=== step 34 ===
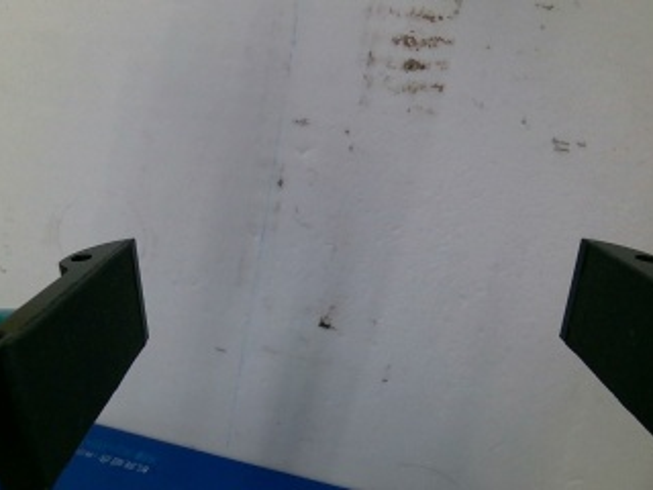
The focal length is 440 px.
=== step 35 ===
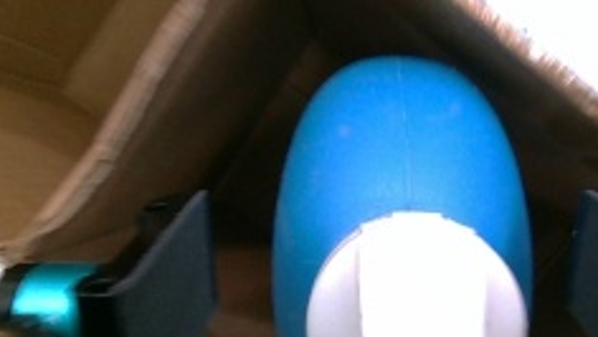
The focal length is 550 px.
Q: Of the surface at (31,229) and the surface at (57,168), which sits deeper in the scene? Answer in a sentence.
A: The surface at (57,168) is further away.
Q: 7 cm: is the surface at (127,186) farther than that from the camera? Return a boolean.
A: true
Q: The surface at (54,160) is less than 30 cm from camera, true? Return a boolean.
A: true
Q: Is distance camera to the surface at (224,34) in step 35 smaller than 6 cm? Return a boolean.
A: false
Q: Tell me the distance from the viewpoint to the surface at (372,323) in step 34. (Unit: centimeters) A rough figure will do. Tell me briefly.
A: Looks like 23 cm.
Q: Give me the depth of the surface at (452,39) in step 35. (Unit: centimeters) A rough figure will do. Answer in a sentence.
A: The camera is 11 cm from the surface at (452,39) in step 35.
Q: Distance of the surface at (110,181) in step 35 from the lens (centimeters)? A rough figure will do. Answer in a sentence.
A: The camera is 12 cm from the surface at (110,181) in step 35.
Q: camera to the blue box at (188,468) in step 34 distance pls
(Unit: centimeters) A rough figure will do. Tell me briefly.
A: Depth: 23 cm.
